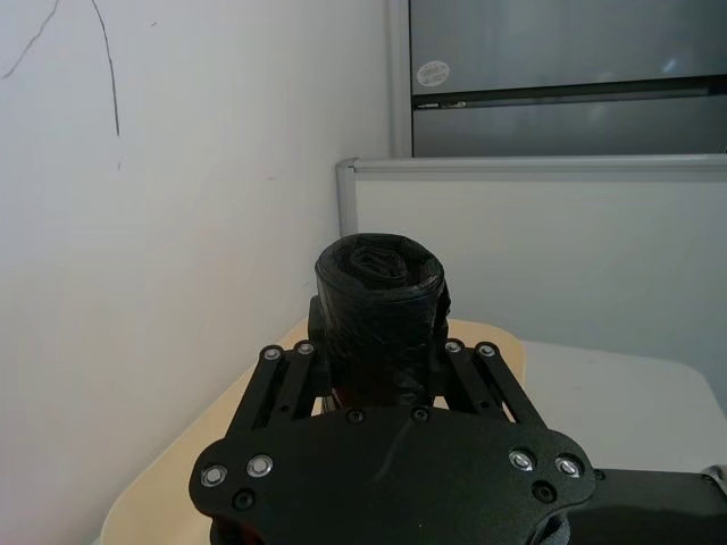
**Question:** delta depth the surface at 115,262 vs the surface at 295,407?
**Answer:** 24 centimeters farther.

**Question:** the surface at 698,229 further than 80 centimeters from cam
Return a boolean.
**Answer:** false

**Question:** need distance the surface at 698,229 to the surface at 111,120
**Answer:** ~70 centimeters

